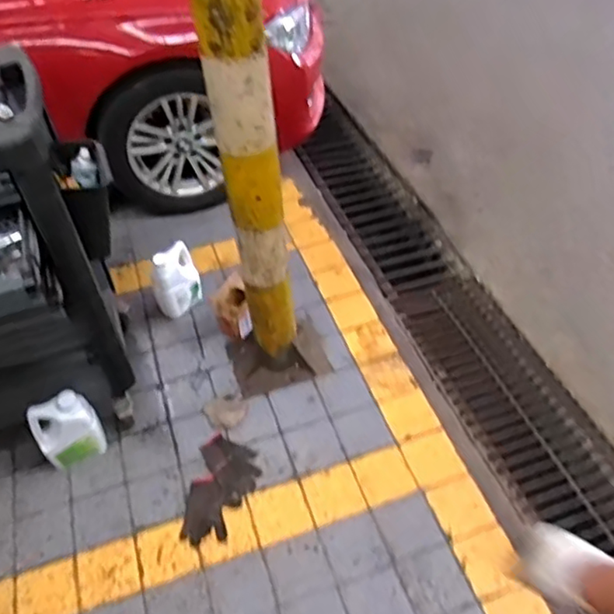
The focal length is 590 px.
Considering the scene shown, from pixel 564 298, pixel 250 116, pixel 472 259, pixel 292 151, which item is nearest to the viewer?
pixel 250 116

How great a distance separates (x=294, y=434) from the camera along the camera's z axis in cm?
174.5

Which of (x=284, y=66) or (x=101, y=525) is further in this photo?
(x=284, y=66)

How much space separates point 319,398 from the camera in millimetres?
1821

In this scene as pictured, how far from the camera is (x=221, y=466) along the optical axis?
1.657 meters

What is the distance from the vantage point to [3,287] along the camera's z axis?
3.506ft

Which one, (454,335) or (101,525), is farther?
(454,335)

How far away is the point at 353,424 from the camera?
1771mm

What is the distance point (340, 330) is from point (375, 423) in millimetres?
368

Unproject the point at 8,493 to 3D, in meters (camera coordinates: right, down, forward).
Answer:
(-0.822, 0.514, 1.635)

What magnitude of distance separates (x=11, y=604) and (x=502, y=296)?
1.757m

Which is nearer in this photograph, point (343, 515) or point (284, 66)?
point (343, 515)

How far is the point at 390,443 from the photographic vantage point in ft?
5.676

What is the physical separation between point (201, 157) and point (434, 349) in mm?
1164

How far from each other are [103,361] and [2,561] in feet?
1.861

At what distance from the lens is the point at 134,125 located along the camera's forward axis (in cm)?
219.4

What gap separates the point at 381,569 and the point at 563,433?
73.5 cm

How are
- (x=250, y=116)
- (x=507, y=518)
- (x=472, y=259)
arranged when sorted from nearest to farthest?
(x=250, y=116) < (x=507, y=518) < (x=472, y=259)

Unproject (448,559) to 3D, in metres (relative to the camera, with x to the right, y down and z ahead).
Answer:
(0.358, 0.636, 1.498)

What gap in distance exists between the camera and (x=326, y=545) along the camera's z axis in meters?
1.523

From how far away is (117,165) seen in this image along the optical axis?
7.423 feet

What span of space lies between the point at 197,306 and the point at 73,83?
872 millimetres

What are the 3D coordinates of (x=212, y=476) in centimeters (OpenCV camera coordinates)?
(-26.1, 46.6, 164.0)
